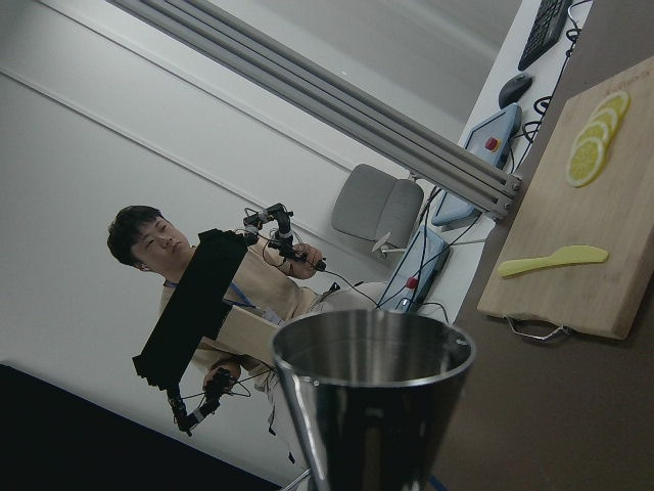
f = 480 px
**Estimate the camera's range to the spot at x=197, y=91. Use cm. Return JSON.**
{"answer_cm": 255.7}

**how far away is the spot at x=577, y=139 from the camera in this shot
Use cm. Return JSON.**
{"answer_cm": 57.3}

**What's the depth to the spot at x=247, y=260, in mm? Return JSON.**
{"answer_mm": 1754}

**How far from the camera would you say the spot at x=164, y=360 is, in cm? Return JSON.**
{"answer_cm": 120.3}

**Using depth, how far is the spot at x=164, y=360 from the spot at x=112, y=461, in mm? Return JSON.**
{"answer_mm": 1406}

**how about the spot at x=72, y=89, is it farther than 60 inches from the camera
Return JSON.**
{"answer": true}

